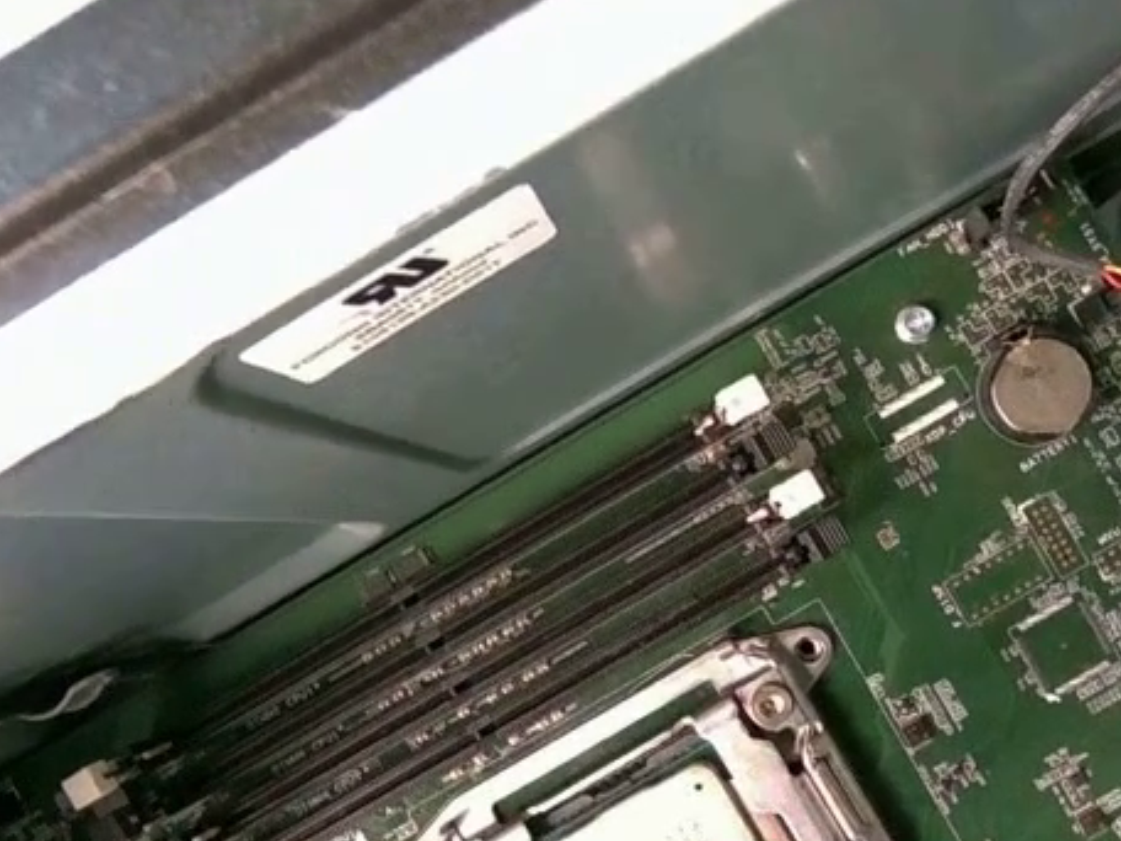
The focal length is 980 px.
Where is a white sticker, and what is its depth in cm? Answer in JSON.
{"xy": [451, 264], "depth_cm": 9.1}
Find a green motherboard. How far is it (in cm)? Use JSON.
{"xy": [1090, 697], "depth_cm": 19.9}
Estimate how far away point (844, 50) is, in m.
0.097
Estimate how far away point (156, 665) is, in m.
0.201
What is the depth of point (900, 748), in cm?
20.0
